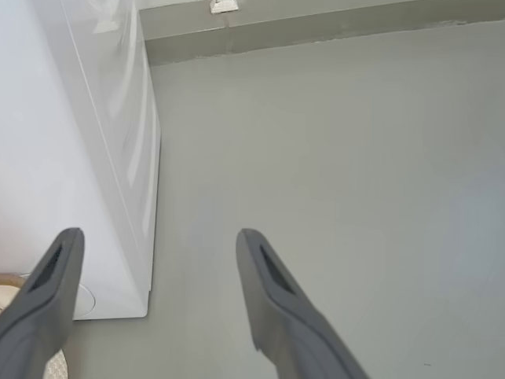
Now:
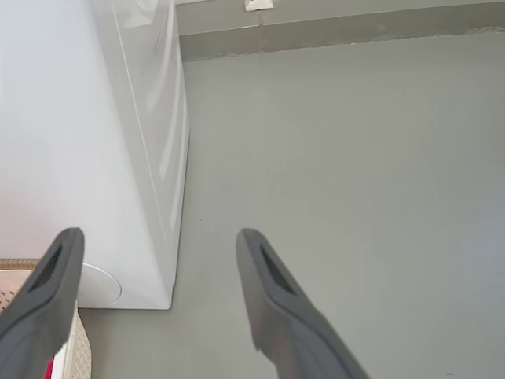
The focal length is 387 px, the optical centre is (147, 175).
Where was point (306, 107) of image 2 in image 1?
[275, 106]
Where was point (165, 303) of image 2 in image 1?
[141, 311]
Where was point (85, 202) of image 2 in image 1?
[49, 212]
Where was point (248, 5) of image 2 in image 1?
[213, 7]
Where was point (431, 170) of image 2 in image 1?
[398, 162]
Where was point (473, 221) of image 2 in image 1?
[440, 210]
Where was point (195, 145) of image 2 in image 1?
[166, 149]
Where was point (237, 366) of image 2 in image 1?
[216, 371]
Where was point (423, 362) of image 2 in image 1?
[399, 354]
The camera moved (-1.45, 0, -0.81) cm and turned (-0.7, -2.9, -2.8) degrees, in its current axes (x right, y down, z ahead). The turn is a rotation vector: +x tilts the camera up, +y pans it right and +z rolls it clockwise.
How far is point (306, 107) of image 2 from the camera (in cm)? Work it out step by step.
Match in image 1: (275, 106)
Lens distortion: small
Corrected for the turn = (275, 106) rotated by (0.7, 2.9, 2.8) degrees = (301, 107)
Shift in x = 301 − 306 = -5 px, too small to triangulate
Depth by eye ≈ 75.4 cm
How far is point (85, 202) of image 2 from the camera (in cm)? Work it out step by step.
Match in image 1: (49, 212)
Lens distortion: small
Corrected for the turn = (49, 212) rotated by (0.7, 2.9, 2.8) degrees = (68, 203)
Shift in x = 68 − 85 = -17 px
Pixels from centre = 68 − 147 = -79 px
Depth = (focal length × move right − pixels from centre × move ahead) / shift = (387 × (-1.45) − (-79) × (-0.81)) / (-17) = (-561.15 − 63.99) / (-17) = -625.14 / (-17) = 36.8 cm
